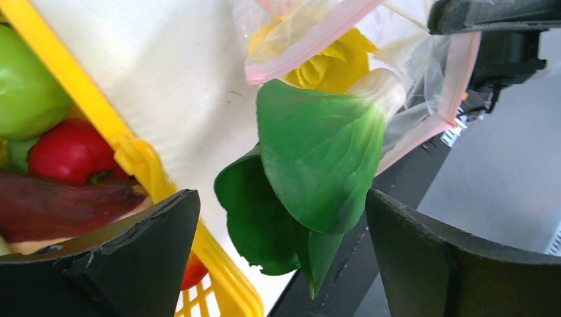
Operator: Align with the green fruit located at (36,102): left or right?
1. left
2. right
Robot: 1.
Operator: How much further along its pointing direction must the tool tip go to reach the level of the green fruit located at (36,102)?
1. 168 millimeters
2. 37 millimeters
3. 17 millimeters
4. 78 millimeters
Robot: 4.
